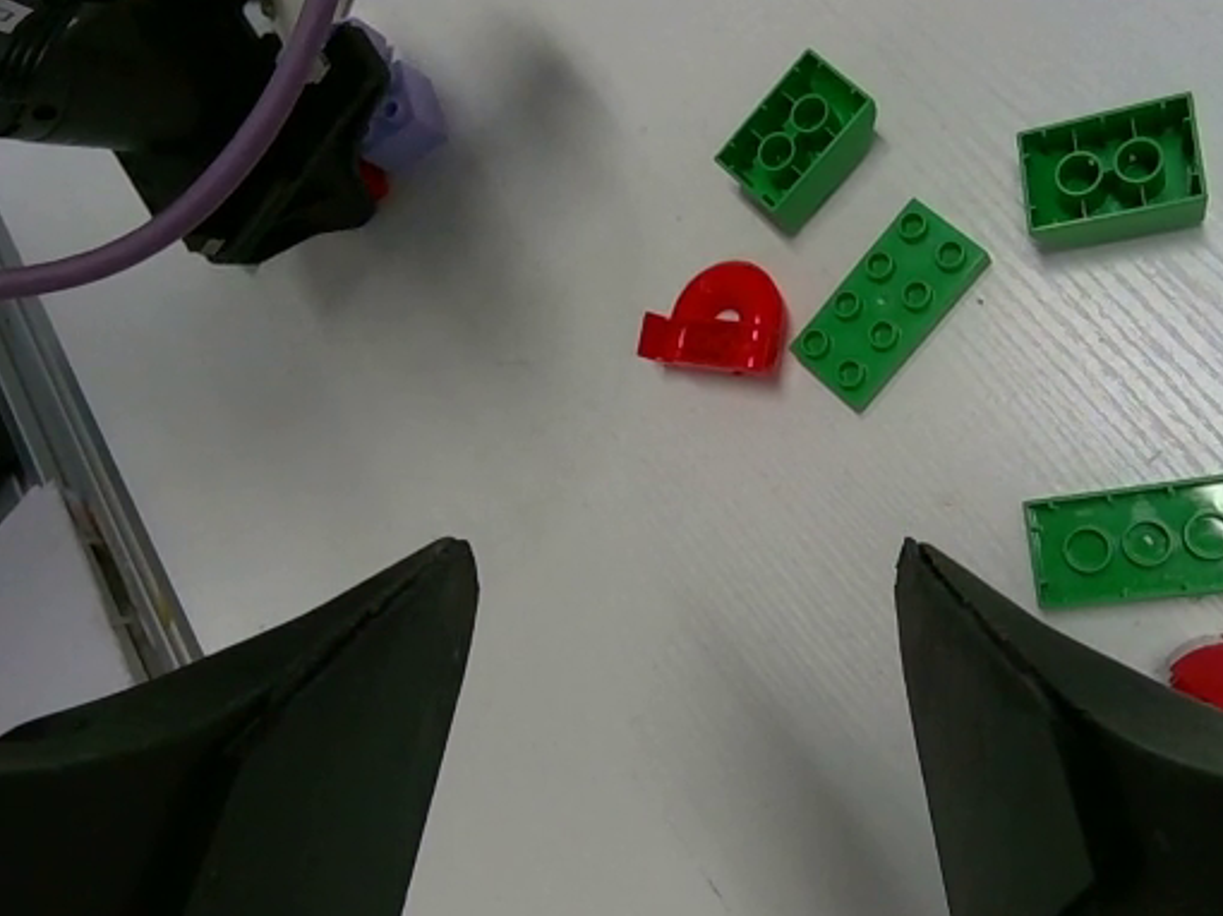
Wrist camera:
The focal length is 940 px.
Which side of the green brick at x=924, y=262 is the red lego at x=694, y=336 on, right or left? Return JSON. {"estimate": "left"}
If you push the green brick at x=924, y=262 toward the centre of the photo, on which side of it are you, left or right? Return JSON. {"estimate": "right"}
